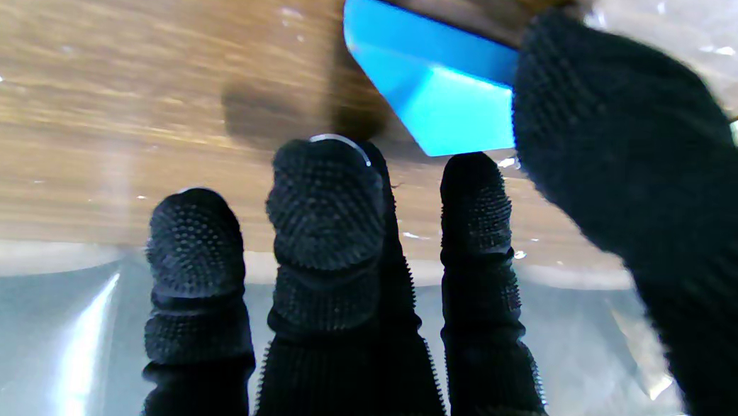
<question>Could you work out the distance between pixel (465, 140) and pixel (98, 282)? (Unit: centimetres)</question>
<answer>34.9cm</answer>
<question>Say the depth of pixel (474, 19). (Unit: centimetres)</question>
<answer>6.2cm</answer>
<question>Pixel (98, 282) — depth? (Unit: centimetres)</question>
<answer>32.3cm</answer>
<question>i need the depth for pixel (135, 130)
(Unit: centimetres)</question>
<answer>10.0cm</answer>
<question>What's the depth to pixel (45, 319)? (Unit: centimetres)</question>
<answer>29.5cm</answer>
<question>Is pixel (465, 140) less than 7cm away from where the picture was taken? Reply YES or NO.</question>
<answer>NO</answer>
